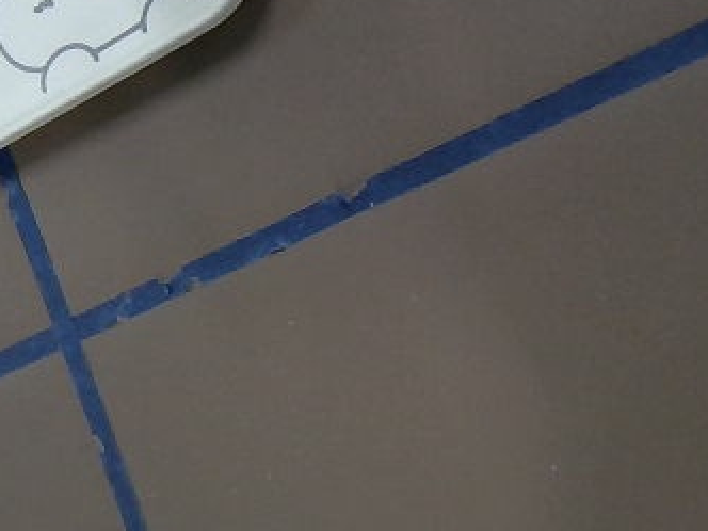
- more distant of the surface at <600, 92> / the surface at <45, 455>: surface at <45, 455>
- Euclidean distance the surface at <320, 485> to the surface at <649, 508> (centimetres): 11.3
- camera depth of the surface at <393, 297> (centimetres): 33.2
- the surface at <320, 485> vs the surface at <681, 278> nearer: surface at <681, 278>
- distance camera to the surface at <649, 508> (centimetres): 30.2
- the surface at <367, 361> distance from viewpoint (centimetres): 33.7
